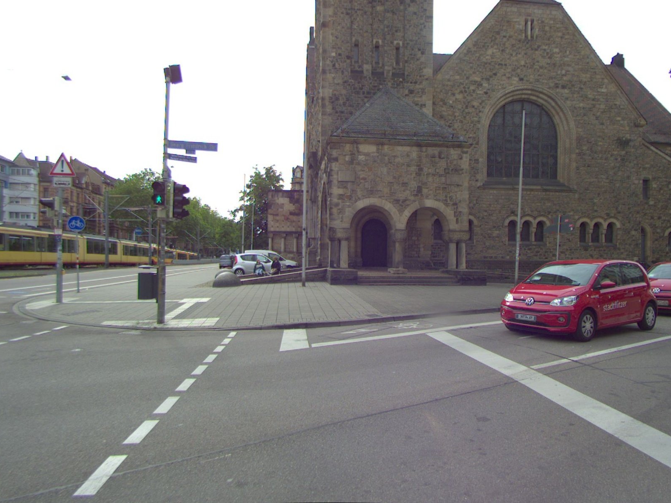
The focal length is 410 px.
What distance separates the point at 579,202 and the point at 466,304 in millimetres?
22154

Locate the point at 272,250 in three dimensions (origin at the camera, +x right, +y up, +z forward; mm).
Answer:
(-4688, 49, 30660)

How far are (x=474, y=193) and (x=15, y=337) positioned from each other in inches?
1033

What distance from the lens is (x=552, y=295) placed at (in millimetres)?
7639

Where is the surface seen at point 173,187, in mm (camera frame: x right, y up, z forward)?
(-3744, 1424, 9555)

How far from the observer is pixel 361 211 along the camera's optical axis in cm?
2593

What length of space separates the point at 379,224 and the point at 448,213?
6.74 m

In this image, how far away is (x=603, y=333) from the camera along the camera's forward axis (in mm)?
7983

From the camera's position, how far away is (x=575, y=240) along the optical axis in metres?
29.2

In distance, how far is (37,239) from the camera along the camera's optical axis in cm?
3693

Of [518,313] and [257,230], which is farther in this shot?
[257,230]

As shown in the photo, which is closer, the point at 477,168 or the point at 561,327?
the point at 561,327

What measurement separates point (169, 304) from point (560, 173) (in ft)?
91.8

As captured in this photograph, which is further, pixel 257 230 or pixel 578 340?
pixel 257 230

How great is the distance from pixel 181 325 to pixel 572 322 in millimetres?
7911

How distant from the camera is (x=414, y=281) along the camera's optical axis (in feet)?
61.2

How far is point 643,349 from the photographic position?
665cm

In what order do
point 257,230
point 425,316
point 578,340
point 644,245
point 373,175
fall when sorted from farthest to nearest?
1. point 257,230
2. point 644,245
3. point 373,175
4. point 425,316
5. point 578,340

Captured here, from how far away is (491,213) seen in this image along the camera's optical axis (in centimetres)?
2837

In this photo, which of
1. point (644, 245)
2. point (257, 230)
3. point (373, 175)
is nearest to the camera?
point (373, 175)

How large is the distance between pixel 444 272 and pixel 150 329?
47.2 feet

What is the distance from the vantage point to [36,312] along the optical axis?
426 inches

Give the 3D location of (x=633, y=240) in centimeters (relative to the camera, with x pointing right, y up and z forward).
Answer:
(2237, 78, 3108)
